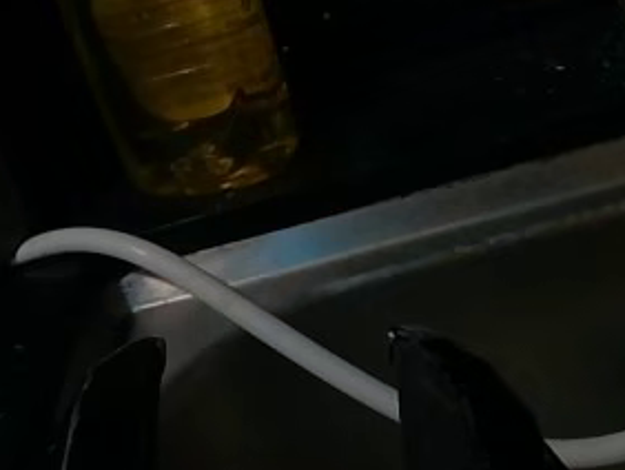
What's the camera's distance to the surface at (448, 311)?
A: 14.1 in
B: 3.2 in
C: 1.5 in
D: 6.7 in
A: 14.1 in
Based on this photo, what's the distance between the surface at (448, 311) and the surface at (544, 320)?
A: 1.5 in
B: 2.8 in
A: 1.5 in
40 in: is the surface at (357, 154) farther than that from the camera?
A: No
B: Yes
A: No
Give an estimate of the distance between the surface at (606, 360) and the surface at (105, 29).
A: 16.4 in
B: 9.6 in
B: 9.6 in
